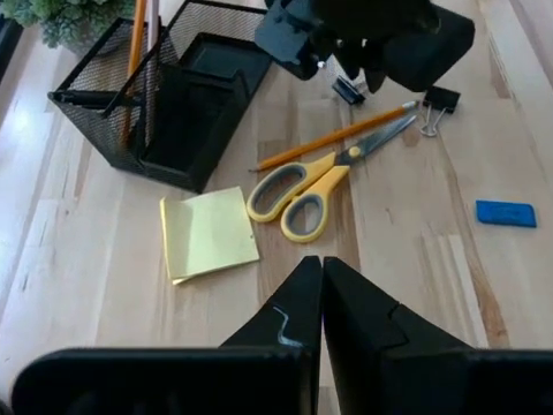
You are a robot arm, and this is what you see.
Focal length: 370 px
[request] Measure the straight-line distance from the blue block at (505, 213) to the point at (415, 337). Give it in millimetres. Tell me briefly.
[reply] Looks like 308 mm.
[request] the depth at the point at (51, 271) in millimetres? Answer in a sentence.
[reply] That's 344 mm.
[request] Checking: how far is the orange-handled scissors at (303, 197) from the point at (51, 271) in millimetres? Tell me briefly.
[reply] Straight line: 238 mm.
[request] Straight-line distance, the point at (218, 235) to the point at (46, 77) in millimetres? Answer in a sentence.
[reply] My estimate is 321 mm.
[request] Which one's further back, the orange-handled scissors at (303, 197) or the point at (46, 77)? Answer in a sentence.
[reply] That would be the point at (46, 77).
